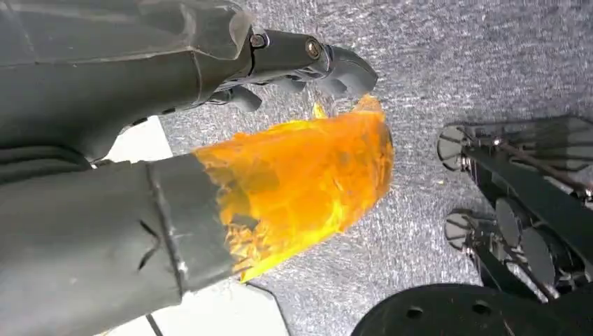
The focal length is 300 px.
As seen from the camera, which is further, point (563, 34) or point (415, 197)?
point (415, 197)

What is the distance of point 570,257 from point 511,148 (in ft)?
0.837

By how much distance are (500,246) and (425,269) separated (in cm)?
22.1

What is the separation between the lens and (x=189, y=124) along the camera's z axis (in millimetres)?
1049

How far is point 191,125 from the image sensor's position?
1044mm

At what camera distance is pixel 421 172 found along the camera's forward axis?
0.646 meters

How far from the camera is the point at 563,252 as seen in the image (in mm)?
256

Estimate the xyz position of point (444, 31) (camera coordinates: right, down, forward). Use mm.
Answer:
(245, -236, 509)

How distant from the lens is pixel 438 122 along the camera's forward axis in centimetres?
58.1

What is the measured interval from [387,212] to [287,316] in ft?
2.424

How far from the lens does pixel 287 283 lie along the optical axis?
1141 mm

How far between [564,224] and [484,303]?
18.5 centimetres

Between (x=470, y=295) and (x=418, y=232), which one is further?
(x=418, y=232)

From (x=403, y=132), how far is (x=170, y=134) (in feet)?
2.912

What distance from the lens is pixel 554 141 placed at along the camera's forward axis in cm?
47.1

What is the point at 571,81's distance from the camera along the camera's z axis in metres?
0.442

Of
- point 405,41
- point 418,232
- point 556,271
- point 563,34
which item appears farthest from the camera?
point 418,232

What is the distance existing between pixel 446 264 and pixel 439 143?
1.008ft

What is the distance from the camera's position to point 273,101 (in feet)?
2.570

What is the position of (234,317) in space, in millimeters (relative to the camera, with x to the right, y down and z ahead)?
(-346, 763, 1537)

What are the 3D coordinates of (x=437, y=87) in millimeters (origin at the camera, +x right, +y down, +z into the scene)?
(252, -153, 554)

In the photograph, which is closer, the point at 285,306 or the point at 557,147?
the point at 557,147

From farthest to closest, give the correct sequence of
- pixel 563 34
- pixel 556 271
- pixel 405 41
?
pixel 405 41 > pixel 563 34 > pixel 556 271
